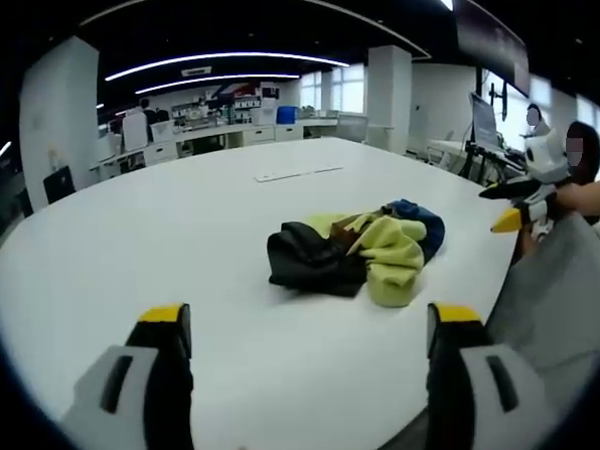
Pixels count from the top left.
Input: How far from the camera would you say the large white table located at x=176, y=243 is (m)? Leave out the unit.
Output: 0.327
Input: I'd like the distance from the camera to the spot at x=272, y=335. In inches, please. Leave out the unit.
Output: 7.6
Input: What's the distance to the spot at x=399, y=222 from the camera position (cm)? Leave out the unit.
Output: 24.9
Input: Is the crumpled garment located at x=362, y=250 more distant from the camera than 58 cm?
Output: No
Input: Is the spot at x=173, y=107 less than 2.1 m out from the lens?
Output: No
